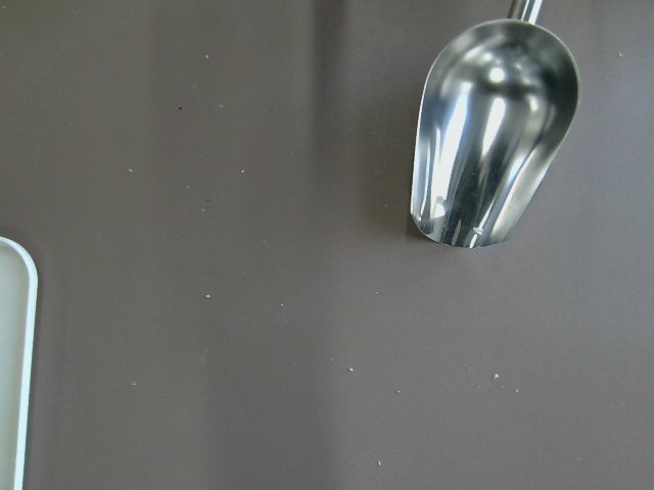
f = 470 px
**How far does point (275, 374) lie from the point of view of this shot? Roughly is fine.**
~34 cm

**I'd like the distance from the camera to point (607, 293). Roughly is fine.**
~33 cm

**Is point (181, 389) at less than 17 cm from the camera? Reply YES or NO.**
NO

